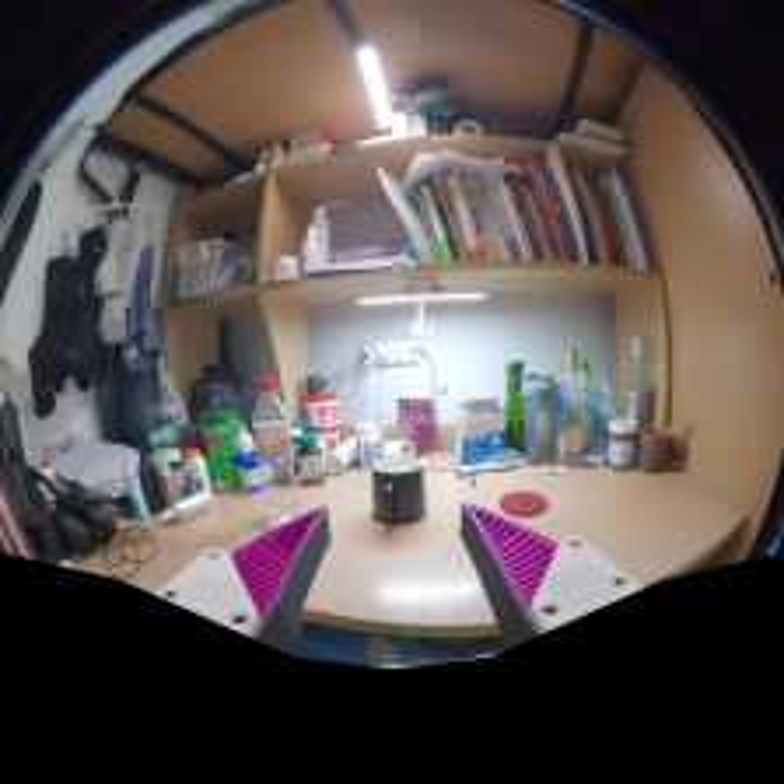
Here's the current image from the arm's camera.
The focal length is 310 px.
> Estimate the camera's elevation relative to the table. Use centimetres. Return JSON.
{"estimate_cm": 26.8}
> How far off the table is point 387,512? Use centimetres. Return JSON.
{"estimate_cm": 2.2}
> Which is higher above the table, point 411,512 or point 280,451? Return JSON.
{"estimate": "point 280,451"}
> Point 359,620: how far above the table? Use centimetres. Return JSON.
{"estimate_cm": 0.0}
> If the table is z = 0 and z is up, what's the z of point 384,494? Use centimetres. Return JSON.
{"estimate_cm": 5.6}
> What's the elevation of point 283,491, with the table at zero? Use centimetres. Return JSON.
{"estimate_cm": 7.4}
